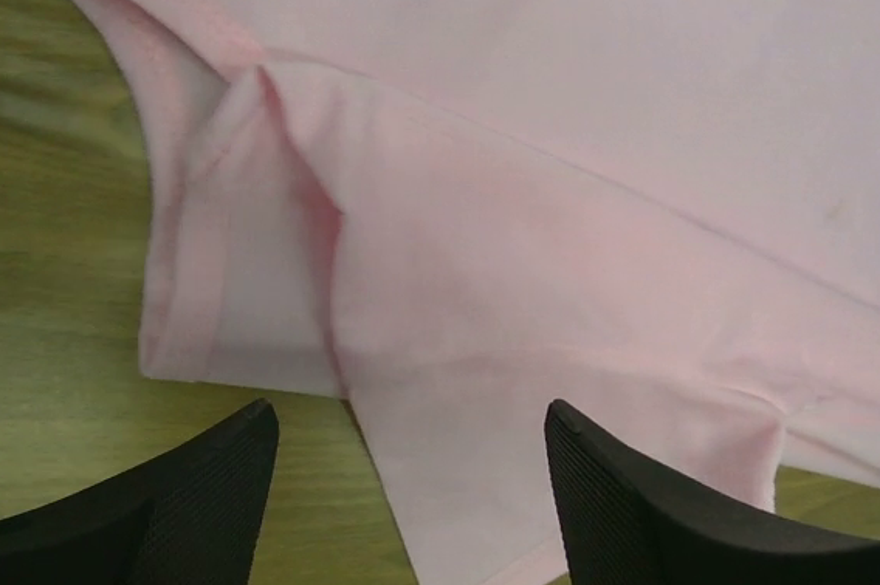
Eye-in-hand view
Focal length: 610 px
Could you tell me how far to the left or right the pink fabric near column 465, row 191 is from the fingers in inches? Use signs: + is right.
0.7
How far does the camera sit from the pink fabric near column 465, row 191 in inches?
8.2
